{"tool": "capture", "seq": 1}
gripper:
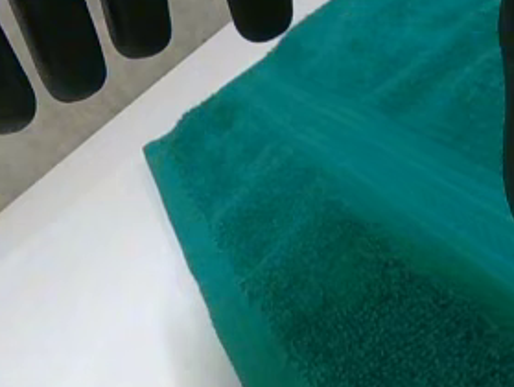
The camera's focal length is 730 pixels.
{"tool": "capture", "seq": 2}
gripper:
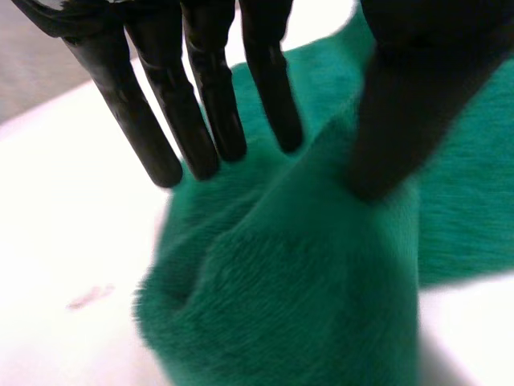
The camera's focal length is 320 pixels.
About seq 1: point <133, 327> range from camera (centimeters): 31.3
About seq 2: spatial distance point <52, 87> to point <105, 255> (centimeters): 56.2
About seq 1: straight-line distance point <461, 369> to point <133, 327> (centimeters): 17.5
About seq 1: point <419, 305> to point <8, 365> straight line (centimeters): 25.9
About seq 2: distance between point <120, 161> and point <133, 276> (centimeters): 14.6
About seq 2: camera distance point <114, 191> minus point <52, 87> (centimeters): -35.4
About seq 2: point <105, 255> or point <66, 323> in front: point <66, 323>
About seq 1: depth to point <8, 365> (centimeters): 37.7
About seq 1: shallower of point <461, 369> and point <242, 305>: point <461, 369>
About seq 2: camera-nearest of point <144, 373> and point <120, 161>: point <144, 373>
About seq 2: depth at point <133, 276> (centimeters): 16.8
